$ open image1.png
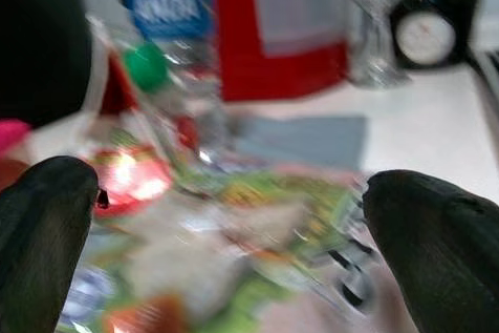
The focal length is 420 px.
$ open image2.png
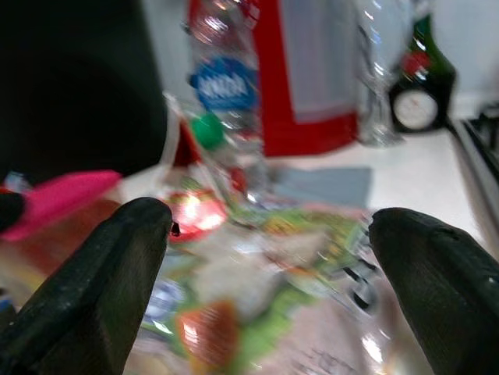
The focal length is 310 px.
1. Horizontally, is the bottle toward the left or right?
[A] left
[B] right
[B] right
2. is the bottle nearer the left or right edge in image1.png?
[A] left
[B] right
[B] right
